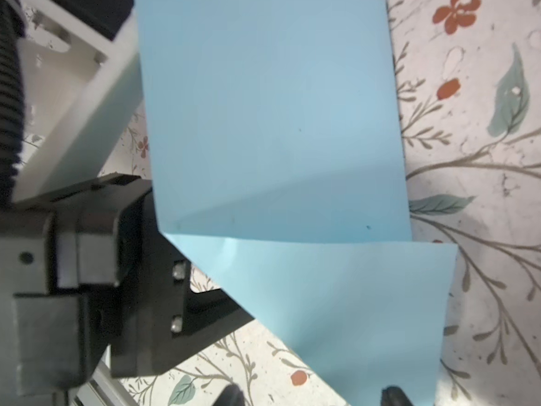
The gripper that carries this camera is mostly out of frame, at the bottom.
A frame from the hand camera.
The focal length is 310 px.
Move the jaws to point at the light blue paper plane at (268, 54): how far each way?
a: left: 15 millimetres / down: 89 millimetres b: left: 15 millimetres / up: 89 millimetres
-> b
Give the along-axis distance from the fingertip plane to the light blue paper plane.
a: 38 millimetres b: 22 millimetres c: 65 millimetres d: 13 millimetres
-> c
